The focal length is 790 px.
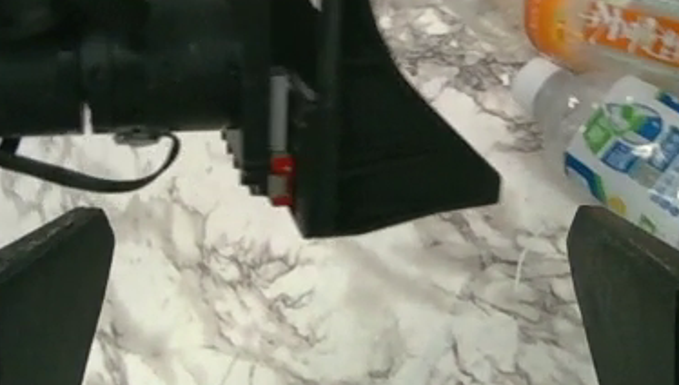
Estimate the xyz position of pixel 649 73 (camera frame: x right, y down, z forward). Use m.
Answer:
(0.152, -0.059, 0.377)

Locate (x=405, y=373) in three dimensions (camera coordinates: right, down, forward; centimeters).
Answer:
(3.9, 10.5, 47.2)

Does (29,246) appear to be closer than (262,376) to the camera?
Yes

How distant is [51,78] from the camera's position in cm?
27.3

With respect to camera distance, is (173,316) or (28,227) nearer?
(173,316)

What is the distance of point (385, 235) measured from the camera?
50.8 cm

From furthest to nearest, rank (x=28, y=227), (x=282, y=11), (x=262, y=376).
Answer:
(x=28, y=227) → (x=262, y=376) → (x=282, y=11)

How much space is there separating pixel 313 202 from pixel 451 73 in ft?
0.882

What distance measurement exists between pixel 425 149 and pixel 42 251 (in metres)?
0.190

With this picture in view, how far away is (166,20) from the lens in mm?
280

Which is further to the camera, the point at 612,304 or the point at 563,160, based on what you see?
the point at 563,160

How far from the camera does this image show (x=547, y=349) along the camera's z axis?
0.430 m

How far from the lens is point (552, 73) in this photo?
0.424 metres

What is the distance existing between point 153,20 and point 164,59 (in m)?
0.014

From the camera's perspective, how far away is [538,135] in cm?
46.9

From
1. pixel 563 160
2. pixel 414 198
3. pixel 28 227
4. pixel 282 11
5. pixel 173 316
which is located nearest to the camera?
pixel 282 11

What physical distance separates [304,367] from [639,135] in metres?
0.258

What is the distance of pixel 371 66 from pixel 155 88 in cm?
7.8

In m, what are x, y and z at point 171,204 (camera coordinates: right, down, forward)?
(-0.130, 0.008, 0.624)

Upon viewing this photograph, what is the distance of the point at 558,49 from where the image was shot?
0.425 meters

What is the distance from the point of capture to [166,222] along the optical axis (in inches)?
24.43

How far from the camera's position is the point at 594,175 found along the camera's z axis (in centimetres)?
38.1

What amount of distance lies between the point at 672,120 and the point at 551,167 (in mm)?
102
